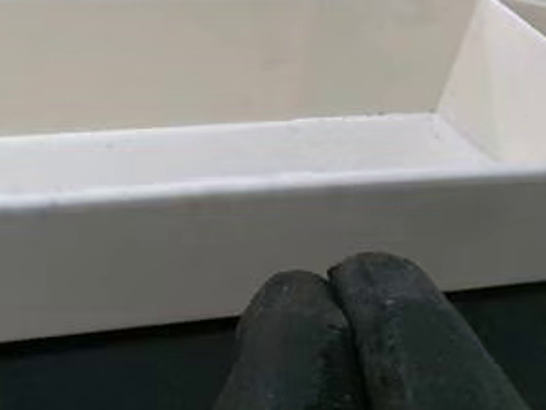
### How far from the surface at (508, 307) is the surface at (339, 222)?
A. 2.3 centimetres B. 3.5 centimetres C. 5.4 centimetres D. 1.5 centimetres
C.

### Can you tell how far the surface at (508, 307) is from the camera?
A. 16.8 centimetres B. 27.6 centimetres
A.

### For this image, determine the depth of the surface at (339, 222).
A. 6.7 centimetres B. 13.7 centimetres
B.

### What distance separates the surface at (110, 247) from the camera?
A. 12.7 centimetres B. 8.7 centimetres
A.

